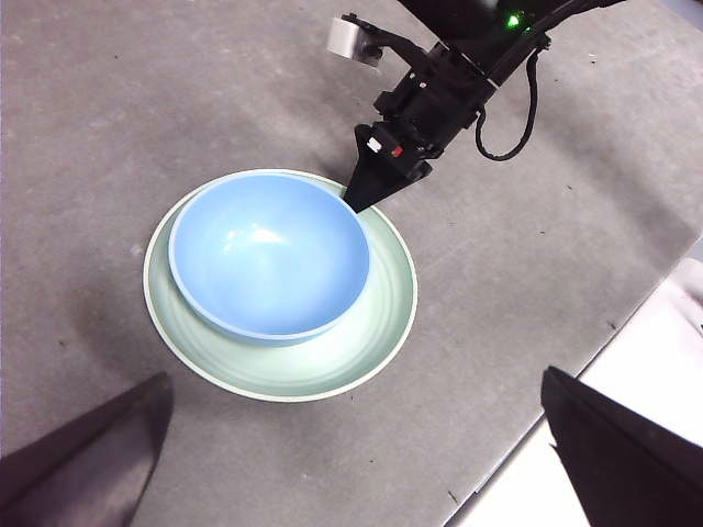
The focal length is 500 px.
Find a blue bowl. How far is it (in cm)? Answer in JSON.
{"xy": [269, 262], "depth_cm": 40.0}
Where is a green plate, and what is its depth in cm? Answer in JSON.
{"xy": [319, 368], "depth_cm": 35.8}
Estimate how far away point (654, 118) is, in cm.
64.1
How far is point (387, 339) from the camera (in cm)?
37.4
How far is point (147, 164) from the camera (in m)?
0.425
